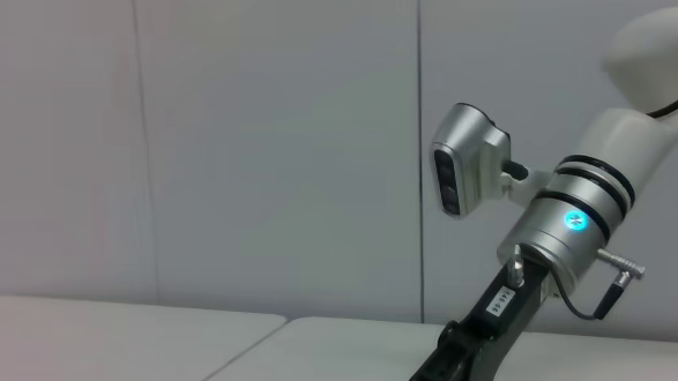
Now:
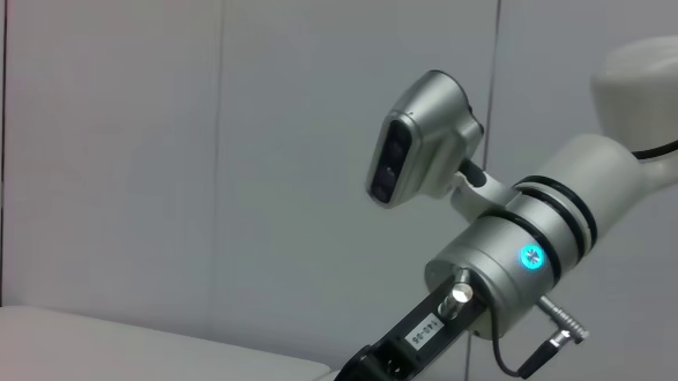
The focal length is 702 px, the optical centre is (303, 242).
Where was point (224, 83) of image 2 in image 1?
[139, 34]
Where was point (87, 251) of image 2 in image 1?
[17, 228]
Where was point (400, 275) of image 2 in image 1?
[346, 216]
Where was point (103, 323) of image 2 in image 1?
[45, 301]
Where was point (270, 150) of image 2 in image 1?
[198, 101]
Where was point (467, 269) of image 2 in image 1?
moved
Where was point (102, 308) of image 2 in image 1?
[42, 286]
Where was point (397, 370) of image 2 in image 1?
moved
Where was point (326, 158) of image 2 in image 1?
[257, 104]
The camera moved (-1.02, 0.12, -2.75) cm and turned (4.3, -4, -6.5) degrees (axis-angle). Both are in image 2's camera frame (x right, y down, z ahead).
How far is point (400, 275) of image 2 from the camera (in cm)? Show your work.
Match in image 1: (346, 216)
Lens distortion: small
Corrected for the turn = (346, 216) rotated by (-4.3, 4, 6.5) degrees = (395, 276)
Parallax in x = 395 - 400 = -5 px, too small to triangulate
Estimated depth ≈ 92.3 cm
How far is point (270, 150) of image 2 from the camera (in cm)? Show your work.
Match in image 1: (198, 101)
Lens distortion: small
Corrected for the turn = (198, 101) rotated by (-4.3, 4, 6.5) degrees = (262, 148)
Parallax in x = 262 - 270 = -8 px, too small to triangulate
Estimated depth ≈ 98.5 cm
